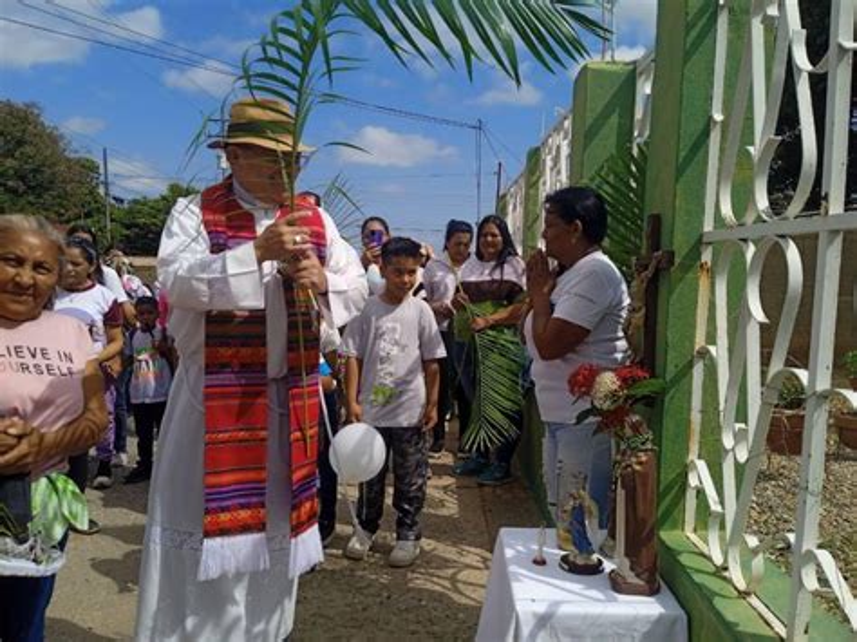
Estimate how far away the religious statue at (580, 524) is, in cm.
228.3
